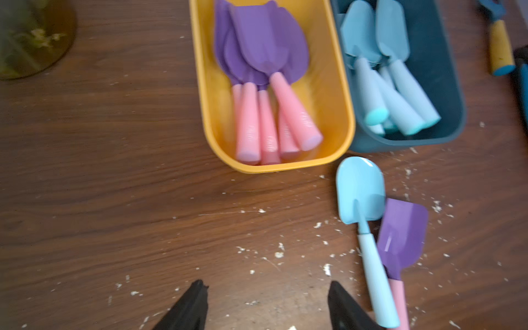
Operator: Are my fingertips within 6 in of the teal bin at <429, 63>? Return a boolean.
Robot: false
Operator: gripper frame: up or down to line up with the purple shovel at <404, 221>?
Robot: The gripper should go down.
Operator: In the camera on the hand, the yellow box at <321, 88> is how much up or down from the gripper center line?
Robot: I'd say 2.7 in up.
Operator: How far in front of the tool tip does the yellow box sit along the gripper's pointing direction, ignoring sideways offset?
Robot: About 8.6 in.
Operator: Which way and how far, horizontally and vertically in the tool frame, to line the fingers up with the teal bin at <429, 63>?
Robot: Move the gripper 10.2 in to the right and 4.0 in up.
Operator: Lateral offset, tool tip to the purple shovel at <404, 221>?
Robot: 7.8 in to the right, more or less.
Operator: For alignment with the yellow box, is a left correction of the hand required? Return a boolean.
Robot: false
